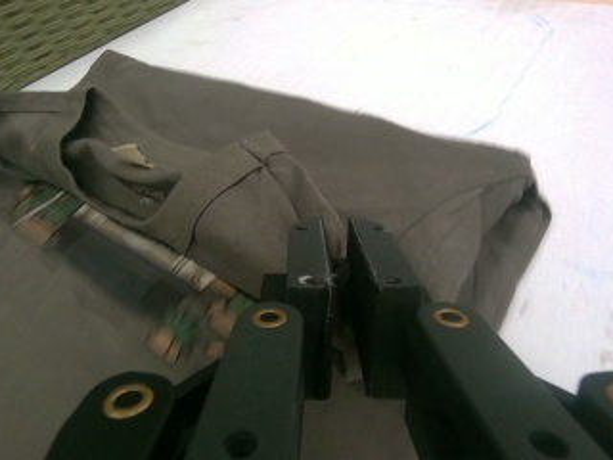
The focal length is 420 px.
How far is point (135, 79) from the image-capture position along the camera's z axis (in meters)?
0.276

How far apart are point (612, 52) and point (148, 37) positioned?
39.1cm

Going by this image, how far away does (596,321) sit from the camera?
14.7cm

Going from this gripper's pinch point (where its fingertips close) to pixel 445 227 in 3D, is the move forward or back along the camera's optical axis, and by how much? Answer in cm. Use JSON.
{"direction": "forward", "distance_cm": 4.0}

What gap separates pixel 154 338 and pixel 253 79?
215 millimetres

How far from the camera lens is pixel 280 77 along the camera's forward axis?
12.13 inches

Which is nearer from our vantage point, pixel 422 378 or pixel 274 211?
pixel 422 378

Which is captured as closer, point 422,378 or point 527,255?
point 422,378

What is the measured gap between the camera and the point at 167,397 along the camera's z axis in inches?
2.24

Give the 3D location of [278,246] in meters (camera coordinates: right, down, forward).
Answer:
(-0.011, 0.006, 0.157)

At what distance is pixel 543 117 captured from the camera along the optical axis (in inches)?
8.96

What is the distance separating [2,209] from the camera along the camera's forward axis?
0.780ft

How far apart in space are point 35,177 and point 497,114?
0.880ft

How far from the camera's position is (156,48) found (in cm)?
38.8

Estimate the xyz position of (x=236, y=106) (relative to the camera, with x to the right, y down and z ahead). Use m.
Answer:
(-0.039, -0.068, 0.229)

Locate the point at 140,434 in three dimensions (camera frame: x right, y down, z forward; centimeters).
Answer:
(-2.1, 2.5, 5.1)

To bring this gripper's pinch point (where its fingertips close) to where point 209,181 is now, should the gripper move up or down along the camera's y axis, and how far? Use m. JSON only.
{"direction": "up", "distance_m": 0.027}

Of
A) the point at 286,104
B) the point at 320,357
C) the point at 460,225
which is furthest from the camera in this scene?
the point at 286,104

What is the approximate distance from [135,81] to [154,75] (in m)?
0.013

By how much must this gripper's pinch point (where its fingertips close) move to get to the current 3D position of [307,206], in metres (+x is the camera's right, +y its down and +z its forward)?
(-0.006, -0.016, 0.052)

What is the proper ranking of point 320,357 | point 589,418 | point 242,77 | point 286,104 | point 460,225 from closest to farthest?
point 589,418 < point 320,357 < point 460,225 < point 286,104 < point 242,77

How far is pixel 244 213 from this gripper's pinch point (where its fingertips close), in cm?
6.2

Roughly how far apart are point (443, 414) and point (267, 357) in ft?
0.091

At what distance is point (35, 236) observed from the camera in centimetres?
21.6

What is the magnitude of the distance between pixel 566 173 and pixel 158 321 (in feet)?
0.644

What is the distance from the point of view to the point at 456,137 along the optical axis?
22.8 cm
